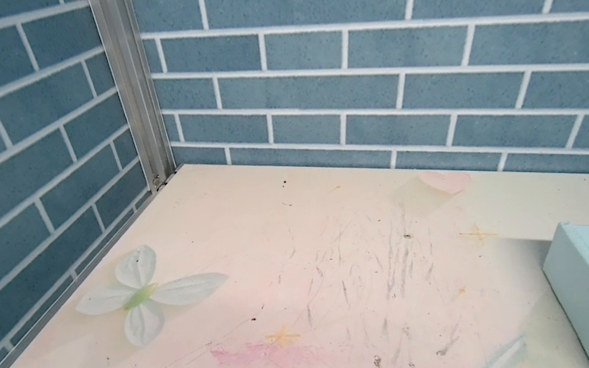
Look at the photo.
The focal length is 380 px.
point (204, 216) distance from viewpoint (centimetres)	39.2
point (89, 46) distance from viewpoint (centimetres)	43.6
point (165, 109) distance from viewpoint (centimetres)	52.3
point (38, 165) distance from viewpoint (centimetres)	36.1
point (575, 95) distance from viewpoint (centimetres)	42.0
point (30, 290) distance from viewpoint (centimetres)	34.0
